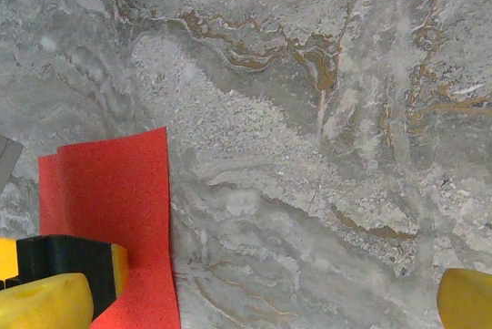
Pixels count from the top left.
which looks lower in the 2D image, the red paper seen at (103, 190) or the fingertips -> The fingertips are lower in the 2D image.
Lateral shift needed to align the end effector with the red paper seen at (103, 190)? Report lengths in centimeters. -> To line the gripper up with the red paper seen at (103, 190), it needs to move 12.6 cm to the left.
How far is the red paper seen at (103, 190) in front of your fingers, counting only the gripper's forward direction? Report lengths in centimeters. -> The forward offset of the red paper seen at (103, 190) from the gripper's fingertips along the tool axis is 17.3 cm.
